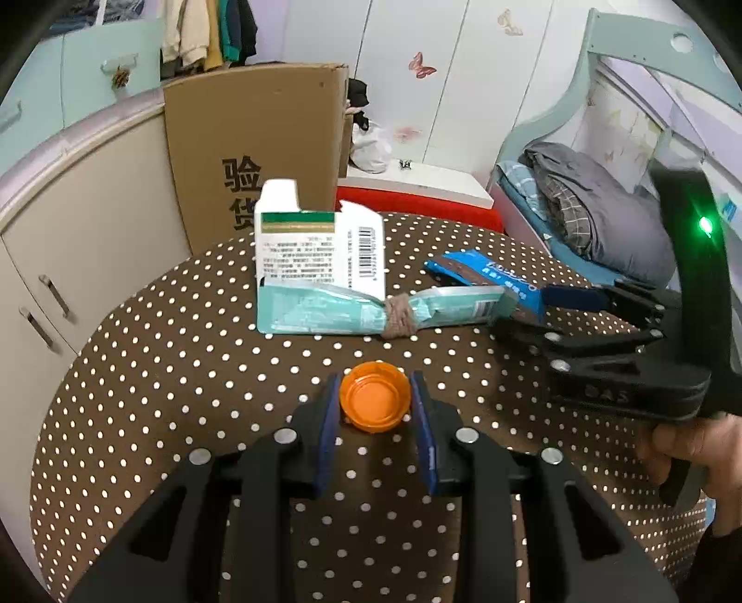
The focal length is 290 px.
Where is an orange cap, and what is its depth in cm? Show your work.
Position in the image: (374, 397)
Endpoints: (375, 360), (375, 433)
Apparent span = 433 − 360 = 73 px
Real span ≈ 3.2 cm
Depth = focal length × real span ÷ apparent span = 290 × 3.2 ÷ 73 = 12.7 cm
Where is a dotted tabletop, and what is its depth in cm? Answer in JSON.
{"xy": [139, 371], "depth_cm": 11.6}
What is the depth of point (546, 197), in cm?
100.2
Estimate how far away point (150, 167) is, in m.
0.472
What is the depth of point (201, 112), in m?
0.451
